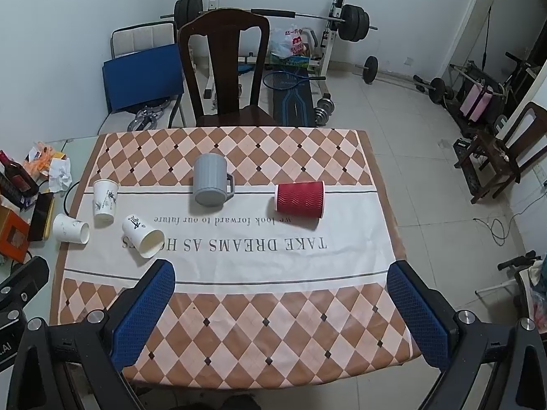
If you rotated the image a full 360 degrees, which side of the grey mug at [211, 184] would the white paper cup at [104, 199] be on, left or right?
left

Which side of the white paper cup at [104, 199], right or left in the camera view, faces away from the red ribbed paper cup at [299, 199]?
left

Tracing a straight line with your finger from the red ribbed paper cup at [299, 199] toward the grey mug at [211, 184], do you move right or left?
left

